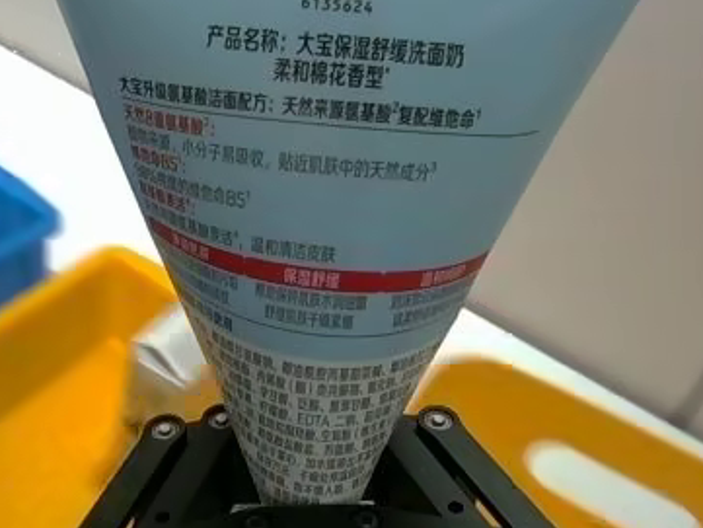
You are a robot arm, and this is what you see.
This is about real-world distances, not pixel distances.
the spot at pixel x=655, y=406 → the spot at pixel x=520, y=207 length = 164 millimetres
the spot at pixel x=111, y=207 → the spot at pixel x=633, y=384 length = 400 millimetres
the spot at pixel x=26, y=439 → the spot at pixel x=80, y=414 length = 33 millimetres
